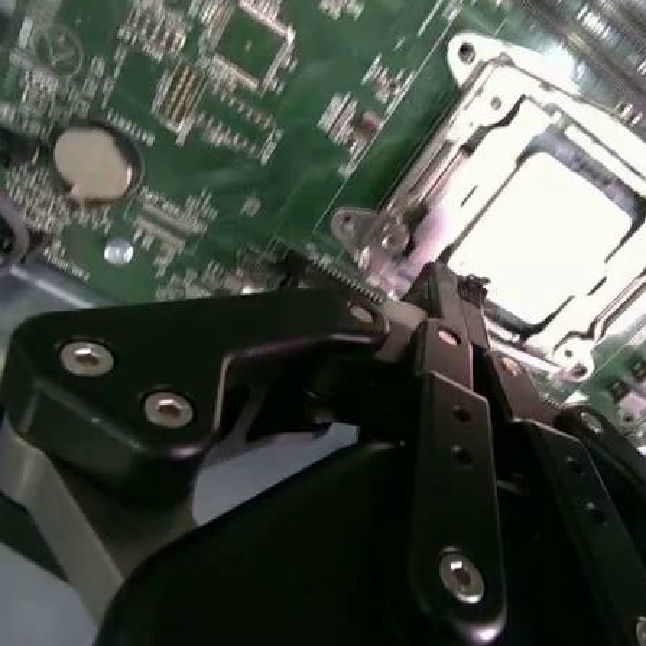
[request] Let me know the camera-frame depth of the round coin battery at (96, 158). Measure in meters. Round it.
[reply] 0.15 m
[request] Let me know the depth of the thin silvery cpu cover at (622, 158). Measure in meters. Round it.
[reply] 0.16 m
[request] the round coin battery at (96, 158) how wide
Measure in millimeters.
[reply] 21 mm
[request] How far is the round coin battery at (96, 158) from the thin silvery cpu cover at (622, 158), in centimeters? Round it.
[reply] 14 cm
